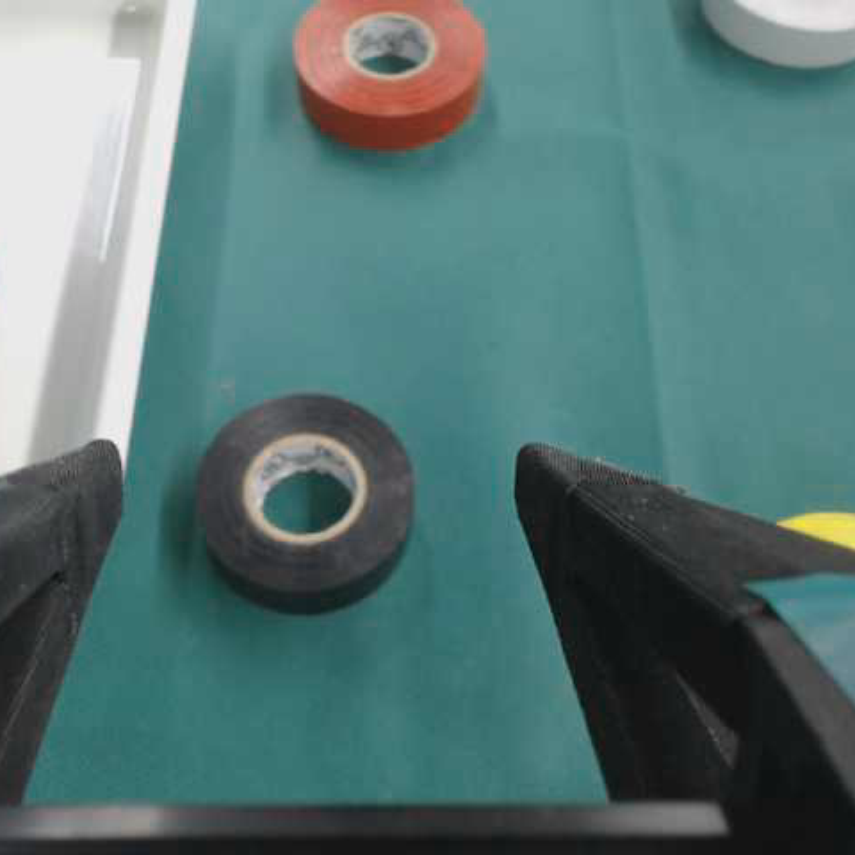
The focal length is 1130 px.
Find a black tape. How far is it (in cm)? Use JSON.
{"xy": [303, 574], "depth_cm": 32.5}
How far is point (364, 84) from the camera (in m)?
0.423
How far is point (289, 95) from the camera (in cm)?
44.7
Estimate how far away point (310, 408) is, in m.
0.352
